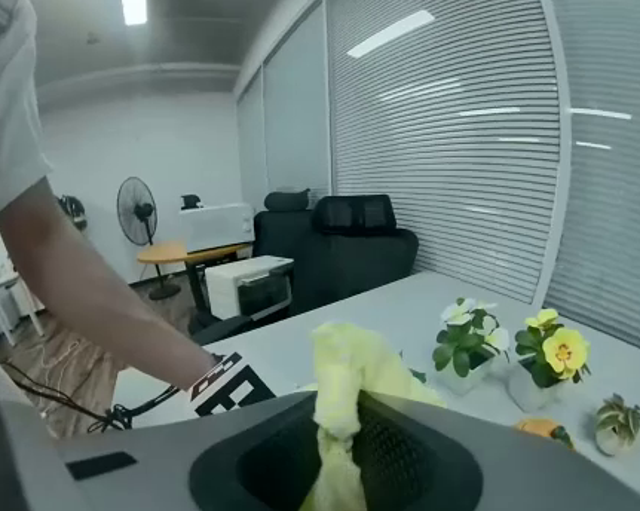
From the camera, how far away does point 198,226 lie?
132.1 centimetres

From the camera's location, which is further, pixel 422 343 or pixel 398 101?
pixel 398 101

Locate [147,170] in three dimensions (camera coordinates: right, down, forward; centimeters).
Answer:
(-231.5, -119.1, 258.8)

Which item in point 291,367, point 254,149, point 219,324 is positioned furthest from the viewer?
point 254,149

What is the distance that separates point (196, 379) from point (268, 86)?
253.1cm

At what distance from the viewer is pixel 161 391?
1.025ft

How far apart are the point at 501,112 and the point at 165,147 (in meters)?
3.554

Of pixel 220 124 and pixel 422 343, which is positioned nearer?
pixel 422 343

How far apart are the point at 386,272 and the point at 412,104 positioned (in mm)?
690

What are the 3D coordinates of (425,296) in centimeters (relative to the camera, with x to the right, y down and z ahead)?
(31.5, 11.8, 61.5)

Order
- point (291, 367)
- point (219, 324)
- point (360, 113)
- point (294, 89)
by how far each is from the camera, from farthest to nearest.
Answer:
point (294, 89)
point (360, 113)
point (219, 324)
point (291, 367)

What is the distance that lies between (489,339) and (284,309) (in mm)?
982

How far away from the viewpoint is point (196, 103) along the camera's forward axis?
2710 mm

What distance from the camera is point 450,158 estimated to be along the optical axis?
0.700 metres

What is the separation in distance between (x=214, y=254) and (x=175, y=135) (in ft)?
8.132

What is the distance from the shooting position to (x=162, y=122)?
2551mm

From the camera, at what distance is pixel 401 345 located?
1.353ft

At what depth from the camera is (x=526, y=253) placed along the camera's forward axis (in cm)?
52.6

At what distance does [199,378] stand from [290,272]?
0.853 meters

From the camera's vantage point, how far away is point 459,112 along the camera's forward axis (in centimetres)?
63.3

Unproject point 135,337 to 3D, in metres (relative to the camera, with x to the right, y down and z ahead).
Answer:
(-0.165, 0.068, 0.161)

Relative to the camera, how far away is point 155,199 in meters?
2.705

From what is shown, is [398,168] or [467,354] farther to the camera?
[398,168]
